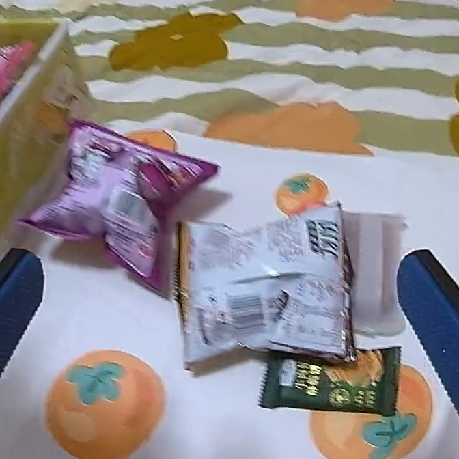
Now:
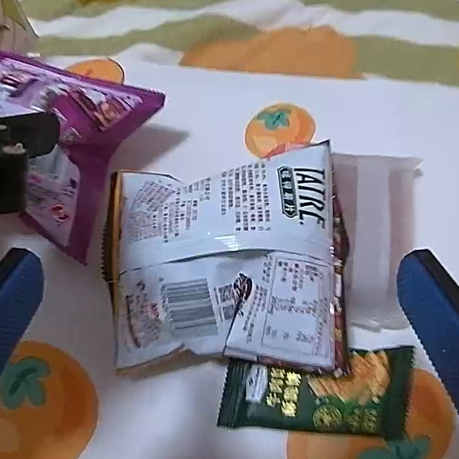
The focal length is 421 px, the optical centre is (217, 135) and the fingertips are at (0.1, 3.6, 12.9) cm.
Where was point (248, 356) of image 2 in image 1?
[286, 348]
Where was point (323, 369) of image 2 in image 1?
[338, 357]
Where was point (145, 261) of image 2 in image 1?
[215, 282]
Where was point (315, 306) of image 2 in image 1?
[332, 312]
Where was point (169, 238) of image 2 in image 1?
[233, 267]
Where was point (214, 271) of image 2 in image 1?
[264, 288]
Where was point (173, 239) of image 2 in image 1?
[236, 267]
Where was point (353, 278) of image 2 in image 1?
[356, 297]
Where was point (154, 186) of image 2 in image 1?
[216, 232]
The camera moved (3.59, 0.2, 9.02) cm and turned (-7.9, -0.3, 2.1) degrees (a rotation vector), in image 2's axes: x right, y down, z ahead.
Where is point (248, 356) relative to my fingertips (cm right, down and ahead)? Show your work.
In image 1: (286, 348)
Lens distortion: too large to triangulate
Estimated depth ~ 16.8 cm
Right of the camera ~ 1.4 cm
Down from the camera ~ 9.8 cm
From the fingertips = (right, down, depth) - fingertips = (1.4, 9.8, 16.8) - (0.1, 3.6, 12.9) = (1.3, 6.2, 3.9) cm
Between the fingers? no
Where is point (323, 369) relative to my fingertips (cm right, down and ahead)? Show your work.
In image 1: (338, 357)
Lens distortion: too large to triangulate
Estimated depth ~ 16.0 cm
Right of the camera ~ 4.7 cm
Down from the camera ~ 10.3 cm
From the fingertips = (right, down, depth) - fingertips = (4.7, 10.3, 16.0) - (0.1, 3.6, 12.9) = (4.6, 6.7, 3.1) cm
Between the fingers? no
